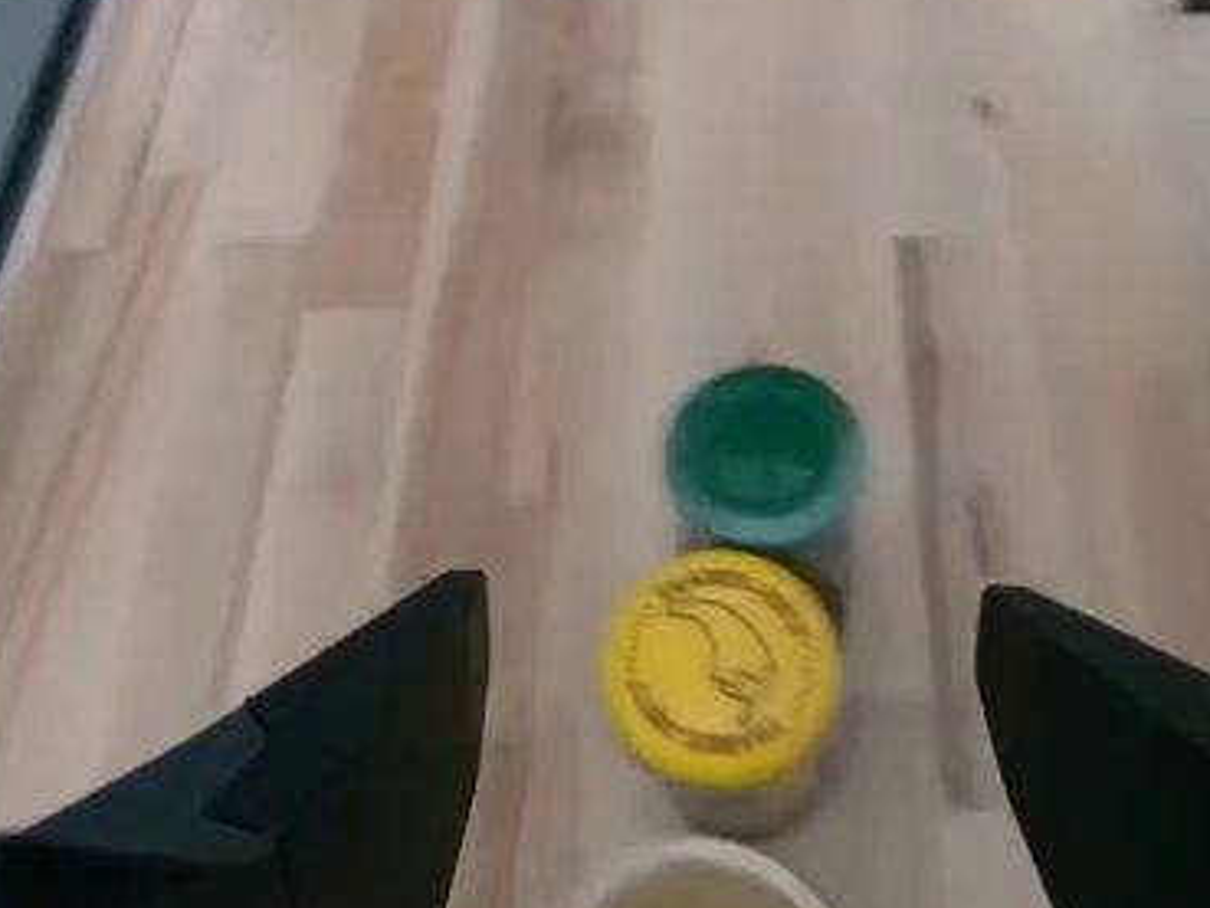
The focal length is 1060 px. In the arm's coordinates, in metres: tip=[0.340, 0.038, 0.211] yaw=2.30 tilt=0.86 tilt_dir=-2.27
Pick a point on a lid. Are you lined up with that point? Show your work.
Lid: pixel (719, 663)
Going straight down, the gripper lands at: (806, 869)
Gap right in the image ≈ -0.013 m
Gap up in the image ≈ 0.026 m
Image right, in the arm's axes = (cos(yaw), sin(yaw)) = (cos(2.30), sin(2.30)) = (-0.666, 0.746)
Image up, in the arm's axes = (-sin(yaw), cos(yaw)) = (-0.746, -0.666)
Move = gap right × image right + gap up × image up = -0.013 × (-0.666, 0.746) + 0.026 × (-0.746, -0.666) = (-0.011, -0.027) m
Goal = tip + move = (0.340, 0.038) + (-0.011, -0.027) = (0.329, 0.011) m
Distance to move = √((-0.011)² + (-0.027)²) = 0.029 m
Lined up (within 0.02 m)? 0.029 ≥ 0.02, so no
